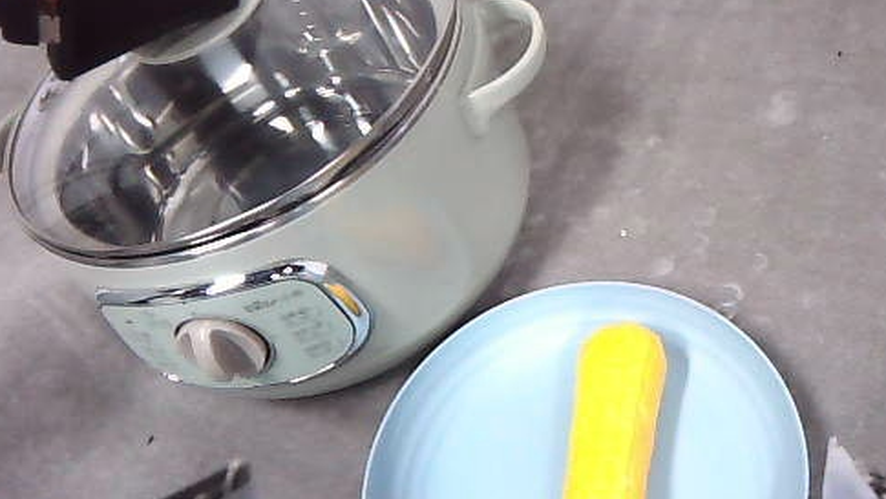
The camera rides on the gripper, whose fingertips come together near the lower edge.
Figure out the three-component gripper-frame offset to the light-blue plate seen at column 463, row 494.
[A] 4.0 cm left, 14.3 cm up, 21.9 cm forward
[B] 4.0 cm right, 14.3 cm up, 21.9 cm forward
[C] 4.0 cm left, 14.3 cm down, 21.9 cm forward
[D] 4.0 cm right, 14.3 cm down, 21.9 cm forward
C

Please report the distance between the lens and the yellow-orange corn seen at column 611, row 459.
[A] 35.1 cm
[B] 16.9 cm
A

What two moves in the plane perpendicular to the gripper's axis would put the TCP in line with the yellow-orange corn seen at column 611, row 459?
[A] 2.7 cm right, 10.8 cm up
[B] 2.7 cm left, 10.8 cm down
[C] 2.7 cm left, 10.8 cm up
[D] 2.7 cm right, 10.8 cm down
D

